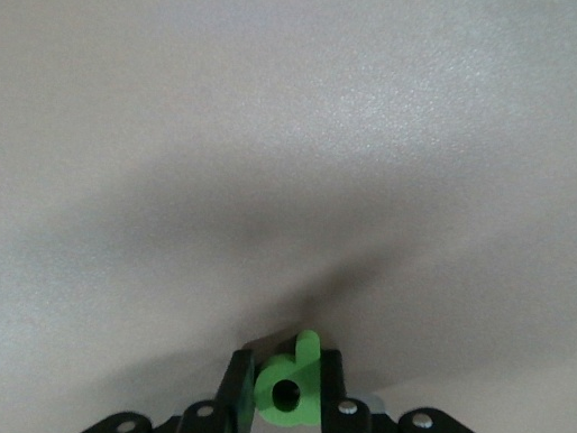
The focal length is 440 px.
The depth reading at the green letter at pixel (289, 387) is 157 mm.
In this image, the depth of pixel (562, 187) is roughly 141 mm.
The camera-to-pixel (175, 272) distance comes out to 157 mm.
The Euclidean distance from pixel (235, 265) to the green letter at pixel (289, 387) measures 49 mm.
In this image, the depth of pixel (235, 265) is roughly 155 mm.
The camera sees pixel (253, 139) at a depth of 150 mm.
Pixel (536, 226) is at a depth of 143 mm.
